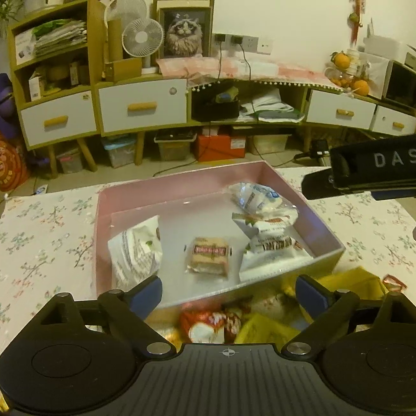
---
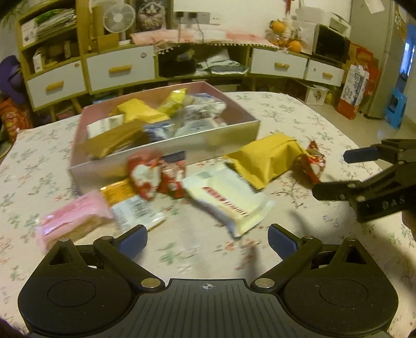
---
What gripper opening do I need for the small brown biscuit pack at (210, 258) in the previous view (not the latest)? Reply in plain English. Width-wise, the small brown biscuit pack at (210, 258) in the previous view (not the latest) comes in at 4.1 centimetres.
